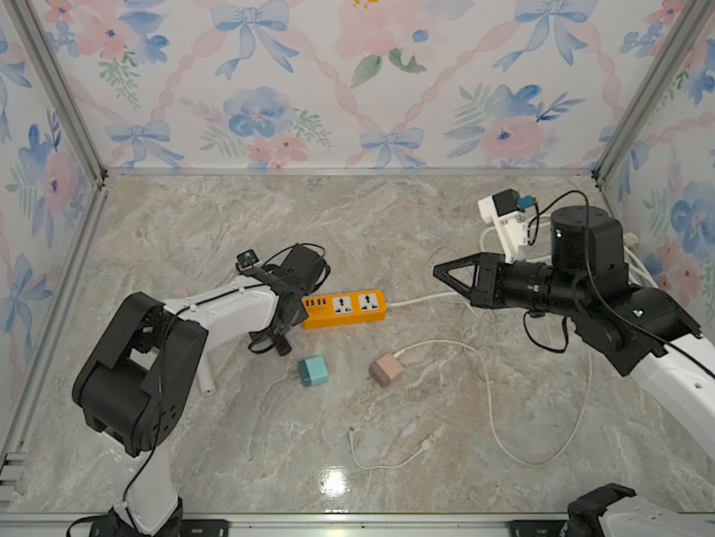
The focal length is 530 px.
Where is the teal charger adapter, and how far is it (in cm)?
(313, 370), 90.6 cm
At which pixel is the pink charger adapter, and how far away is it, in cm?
(383, 371), 90.3 cm
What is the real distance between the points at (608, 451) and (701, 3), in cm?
77.6
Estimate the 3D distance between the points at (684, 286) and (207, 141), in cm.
101.3
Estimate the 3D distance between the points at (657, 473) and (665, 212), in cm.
50.2
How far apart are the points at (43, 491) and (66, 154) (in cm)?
67.4
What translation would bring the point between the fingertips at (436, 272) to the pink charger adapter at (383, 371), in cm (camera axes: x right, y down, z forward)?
-4.9, 18.4, 18.3
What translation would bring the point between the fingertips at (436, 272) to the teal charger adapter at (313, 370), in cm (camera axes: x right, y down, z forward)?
-16.9, 18.4, 18.6
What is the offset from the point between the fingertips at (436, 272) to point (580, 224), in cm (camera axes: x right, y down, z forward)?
11.4, -6.5, -16.6
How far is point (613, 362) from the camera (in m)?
0.536
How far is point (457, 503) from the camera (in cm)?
79.9
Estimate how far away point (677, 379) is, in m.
0.476
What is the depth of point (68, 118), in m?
1.113
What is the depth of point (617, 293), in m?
0.564
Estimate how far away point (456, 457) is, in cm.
84.3
